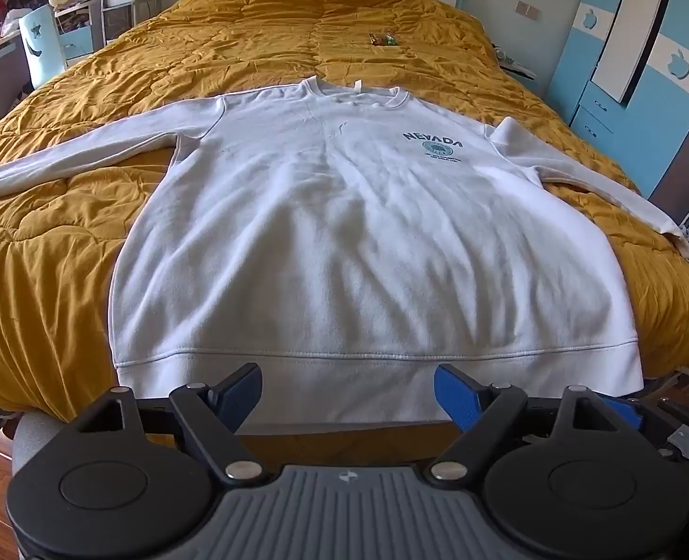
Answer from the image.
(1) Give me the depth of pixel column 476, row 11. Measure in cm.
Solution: About 156.4 cm.
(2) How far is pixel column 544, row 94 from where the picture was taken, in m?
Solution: Around 1.915 m.
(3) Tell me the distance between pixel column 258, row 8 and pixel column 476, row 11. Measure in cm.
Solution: roughly 131.8 cm
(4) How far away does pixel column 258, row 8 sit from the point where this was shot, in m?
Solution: I'd estimate 1.176 m.
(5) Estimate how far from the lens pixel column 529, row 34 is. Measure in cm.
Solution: The depth is 162.3 cm.
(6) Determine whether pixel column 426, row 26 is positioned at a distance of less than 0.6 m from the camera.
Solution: no
